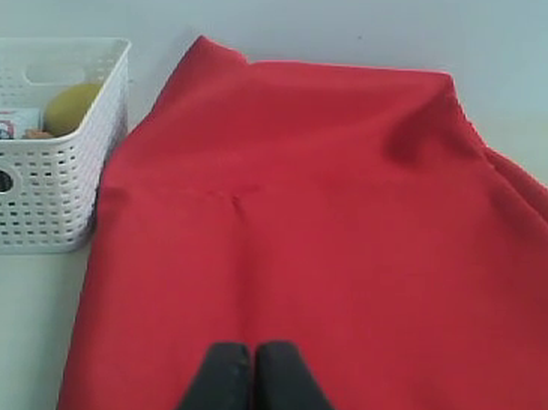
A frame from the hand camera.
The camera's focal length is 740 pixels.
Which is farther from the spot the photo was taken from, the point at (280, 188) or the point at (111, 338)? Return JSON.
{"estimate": "point at (280, 188)"}
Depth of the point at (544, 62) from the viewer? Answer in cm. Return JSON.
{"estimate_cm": 67.2}
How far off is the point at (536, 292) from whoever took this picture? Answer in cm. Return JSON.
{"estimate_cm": 43.4}
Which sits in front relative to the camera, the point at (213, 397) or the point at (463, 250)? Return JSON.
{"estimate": "point at (213, 397)"}
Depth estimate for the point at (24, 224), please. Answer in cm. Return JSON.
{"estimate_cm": 49.3}
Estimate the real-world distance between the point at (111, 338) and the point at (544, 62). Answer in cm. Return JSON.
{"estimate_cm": 47.5}
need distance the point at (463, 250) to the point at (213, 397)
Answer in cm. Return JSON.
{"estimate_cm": 40.6}
